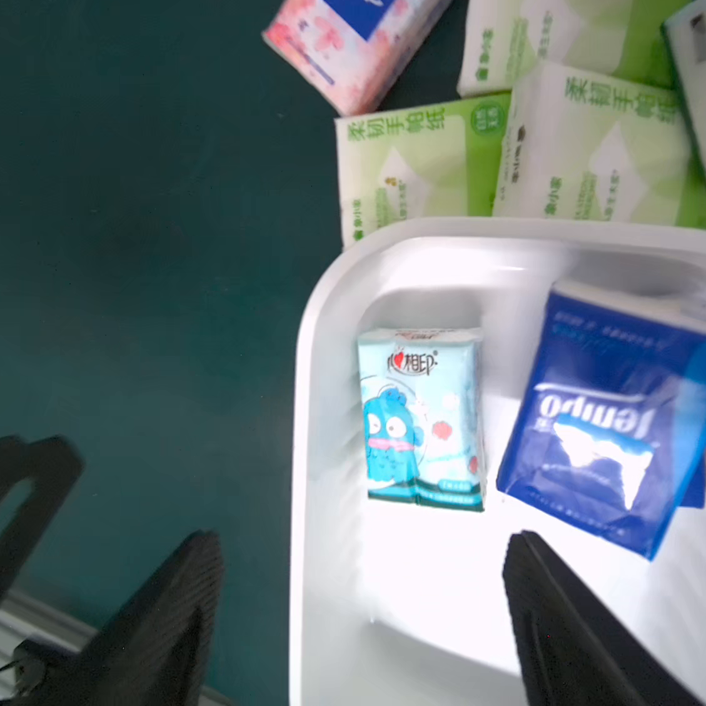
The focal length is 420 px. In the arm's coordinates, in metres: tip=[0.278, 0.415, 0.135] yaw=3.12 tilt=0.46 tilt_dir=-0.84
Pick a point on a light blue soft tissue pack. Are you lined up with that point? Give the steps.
Light blue soft tissue pack: pixel (421, 418)
Going straight down, the gripper lands at: (428, 427)
Gap right in the image ≈ -0.003 m
Gap up in the image ≈ 0.003 m
Image right, in the arm's axes = (cos(yaw), sin(yaw)) = (cos(3.12), sin(3.12)) = (-1.000, 0.022)
Image up, in the arm's axes = (-sin(yaw), cos(yaw)) = (-0.022, -1.000)
Move = gap right * image right + gap up * image up = -0.003 * (-1.000, 0.022) + 0.003 * (-0.022, -1.000) = (0.003, -0.003) m
Target = tip + move = (0.278, 0.415) + (0.003, -0.003) = (0.281, 0.412) m
Length of the move = sqrt(0.003^2 + (-0.003)^2) = 0.004 m
Lined up (within 0.02 m)? 0.004 < 0.02, so yes
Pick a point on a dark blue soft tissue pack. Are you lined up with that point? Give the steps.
Dark blue soft tissue pack: pixel (610, 423)
Going straight down, the gripper lands at: (428, 427)
Gap right in the image ≈ 0.061 m
Gap up in the image ≈ 0.015 m
Image right, in the arm's axes = (cos(yaw), sin(yaw)) = (cos(3.12), sin(3.12)) = (-1.000, 0.022)
Image up, in the arm's axes = (-sin(yaw), cos(yaw)) = (-0.022, -1.000)
Move = gap right * image right + gap up * image up = 0.061 * (-1.000, 0.022) + 0.015 * (-0.022, -1.000) = (-0.061, -0.014) m
Target = tip + move = (0.278, 0.415) + (-0.061, -0.014) = (0.217, 0.401) m
Length of the move = sqrt((-0.061)^2 + (-0.014)^2) = 0.063 m
Lined up (within 0.02 m)? 0.063 >= 0.02, so no
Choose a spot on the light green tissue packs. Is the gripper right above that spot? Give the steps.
Light green tissue packs: pixel (402, 164)
Going straight down, the gripper lands at: (428, 427)
Gap right in the image ≈ -0.014 m
Gap up in the image ≈ 0.100 m
Image right, in the arm's axes = (cos(yaw), sin(yaw)) = (cos(3.12), sin(3.12)) = (-1.000, 0.022)
Image up, in the arm's axes = (-sin(yaw), cos(yaw)) = (-0.022, -1.000)
Move = gap right * image right + gap up * image up = -0.014 * (-1.000, 0.022) + 0.100 * (-0.022, -1.000) = (0.012, -0.100) m
Target = tip + move = (0.278, 0.415) + (0.012, -0.100) = (0.290, 0.315) m
Length of the move = sqrt(0.012^2 + (-0.100)^2) = 0.101 m
Lined up (within 0.02 m)? 0.101 >= 0.02, so no
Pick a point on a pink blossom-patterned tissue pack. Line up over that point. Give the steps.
Pink blossom-patterned tissue pack: pixel (356, 20)
Going straight down, the gripper lands at: (428, 427)
Gap right in the image ≈ -0.033 m
Gap up in the image ≈ 0.151 m
Image right, in the arm's axes = (cos(yaw), sin(yaw)) = (cos(3.12), sin(3.12)) = (-1.000, 0.022)
Image up, in the arm's axes = (-sin(yaw), cos(yaw)) = (-0.022, -1.000)
Move = gap right * image right + gap up * image up = -0.033 * (-1.000, 0.022) + 0.151 * (-0.022, -1.000) = (0.030, -0.152) m
Target = tip + move = (0.278, 0.415) + (0.030, -0.152) = (0.308, 0.263) m
Length of the move = sqrt(0.030^2 + (-0.152)^2) = 0.155 m
Already lined up (within 0.02 m)? 0.155 >= 0.02, so no
